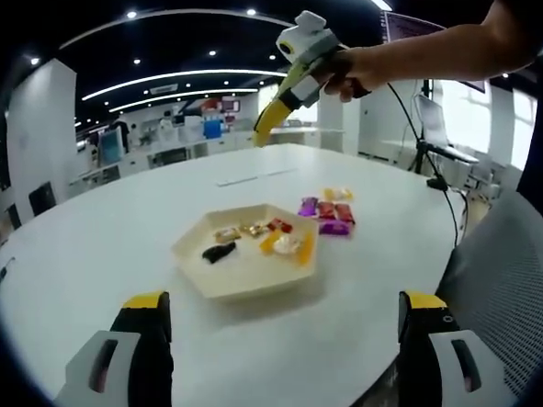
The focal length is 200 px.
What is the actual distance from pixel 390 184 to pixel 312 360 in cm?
58.9

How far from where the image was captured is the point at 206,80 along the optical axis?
5.10 metres

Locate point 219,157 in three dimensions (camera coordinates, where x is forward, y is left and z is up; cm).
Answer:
(102.3, 29.0, 25.3)

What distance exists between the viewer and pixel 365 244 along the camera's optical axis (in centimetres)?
28.3

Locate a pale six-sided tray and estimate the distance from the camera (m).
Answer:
[245, 277], 0.229 m

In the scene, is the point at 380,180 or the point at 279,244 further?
the point at 380,180

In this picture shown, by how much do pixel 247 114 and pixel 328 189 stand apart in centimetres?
616.6

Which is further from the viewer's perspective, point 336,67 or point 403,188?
point 403,188

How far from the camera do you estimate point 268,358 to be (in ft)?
0.44

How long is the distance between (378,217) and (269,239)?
239mm

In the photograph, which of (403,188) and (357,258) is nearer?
(357,258)

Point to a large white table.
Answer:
(93,262)

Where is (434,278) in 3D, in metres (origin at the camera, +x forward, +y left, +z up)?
(0.187, -0.230, -0.106)

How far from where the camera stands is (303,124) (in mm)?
4877

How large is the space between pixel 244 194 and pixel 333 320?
393mm

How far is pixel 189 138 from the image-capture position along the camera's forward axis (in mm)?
2285

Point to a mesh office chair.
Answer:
(507, 272)

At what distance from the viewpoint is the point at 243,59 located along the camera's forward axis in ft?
13.39

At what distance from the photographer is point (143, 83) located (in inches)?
151.07

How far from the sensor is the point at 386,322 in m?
0.15
